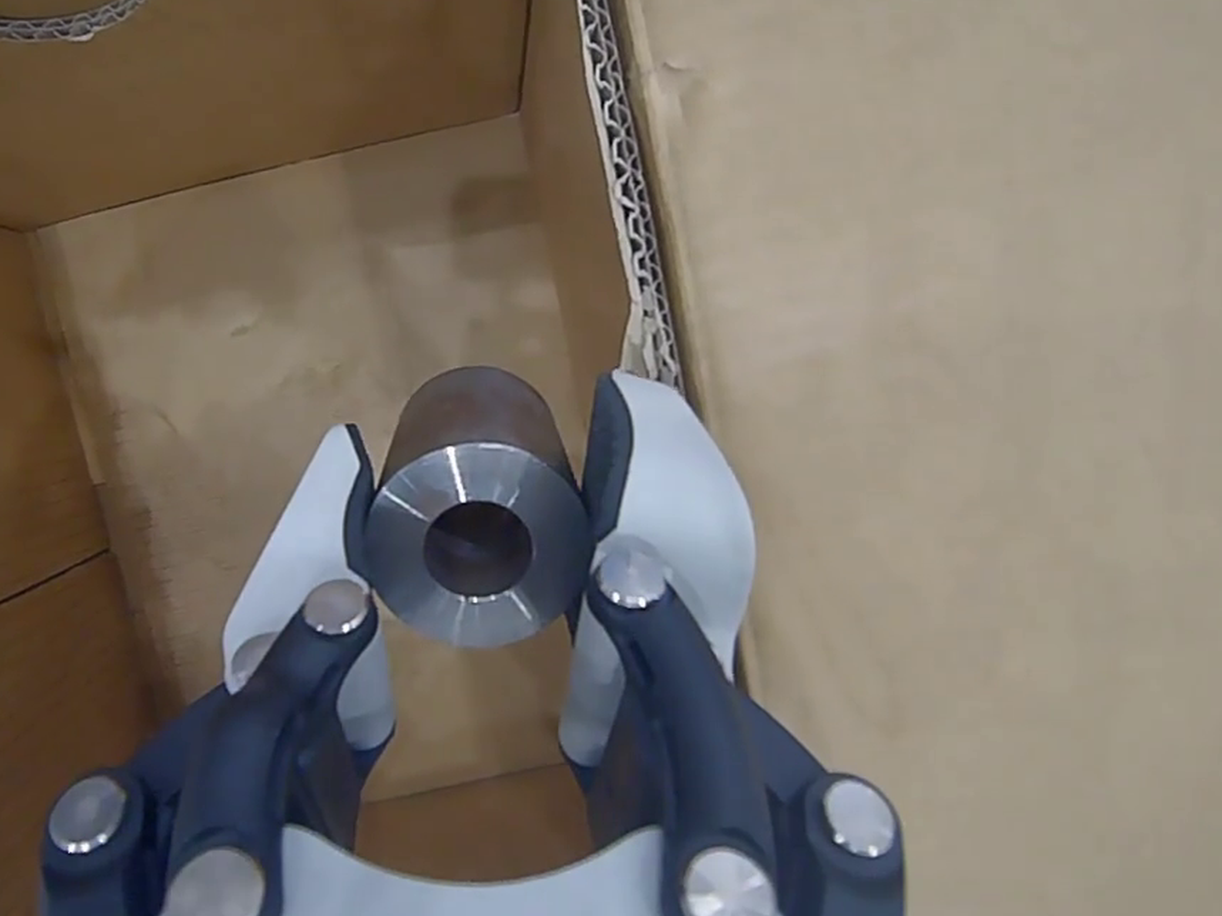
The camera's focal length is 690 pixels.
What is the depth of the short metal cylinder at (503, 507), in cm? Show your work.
Actual size ~ 3.2 cm
Edge pixels: (371, 507), (584, 507)
Size in pixels = 584 - 371 = 213 px
Depth = focal length * actual size / size in pixels = 690 * 3.2 / 213 = 10.4 cm
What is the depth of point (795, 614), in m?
0.141
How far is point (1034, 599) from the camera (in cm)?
13.0
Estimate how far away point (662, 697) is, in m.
0.080
